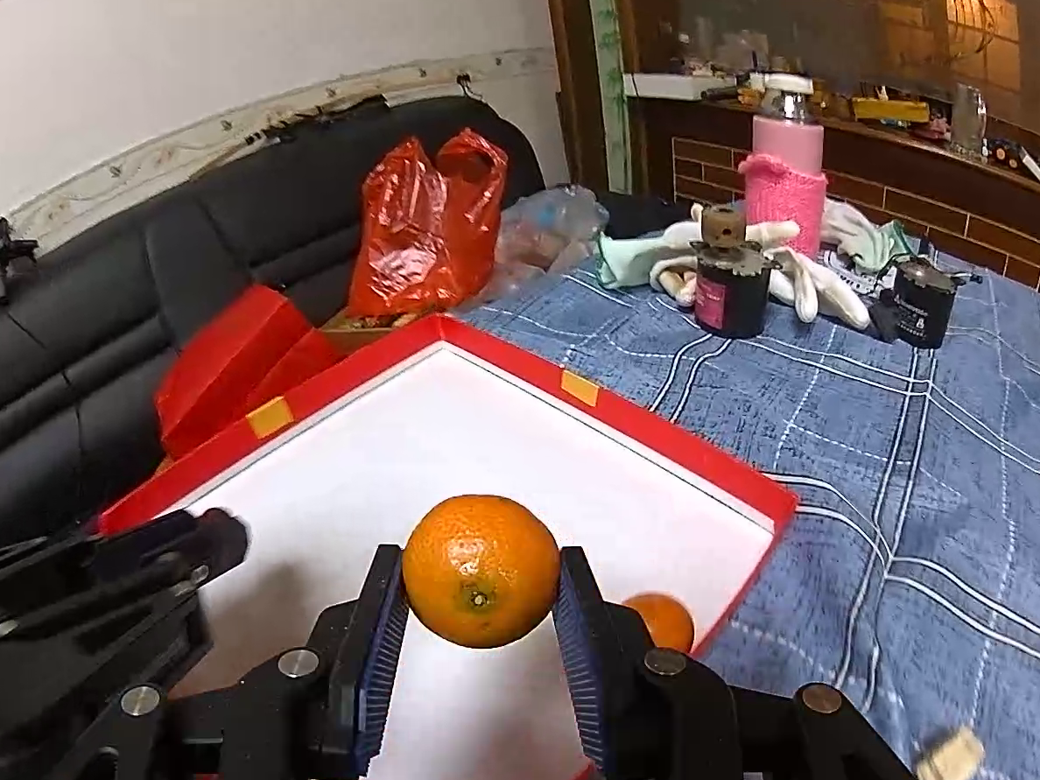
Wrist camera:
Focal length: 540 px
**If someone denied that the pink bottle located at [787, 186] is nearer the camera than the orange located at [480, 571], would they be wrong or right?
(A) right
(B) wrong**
A

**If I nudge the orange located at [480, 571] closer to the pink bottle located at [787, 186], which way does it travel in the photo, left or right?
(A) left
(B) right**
B

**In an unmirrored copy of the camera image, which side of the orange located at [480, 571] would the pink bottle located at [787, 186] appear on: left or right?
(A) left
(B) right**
B

